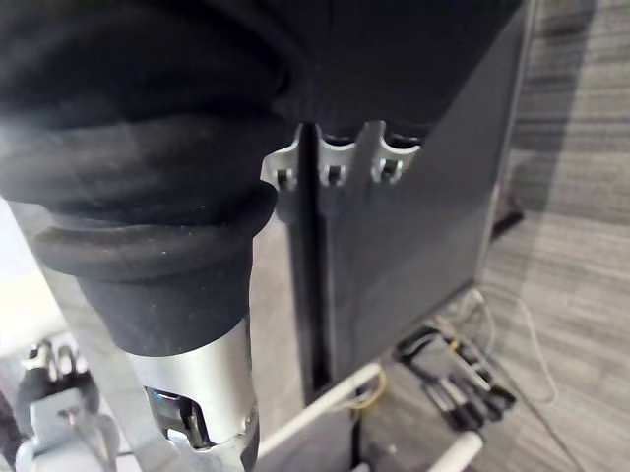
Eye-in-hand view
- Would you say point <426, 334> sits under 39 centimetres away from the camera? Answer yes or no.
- no
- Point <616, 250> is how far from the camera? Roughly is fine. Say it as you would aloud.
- fifty-one centimetres
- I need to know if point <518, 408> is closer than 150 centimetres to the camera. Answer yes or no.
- yes
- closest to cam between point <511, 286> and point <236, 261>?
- point <236, 261>
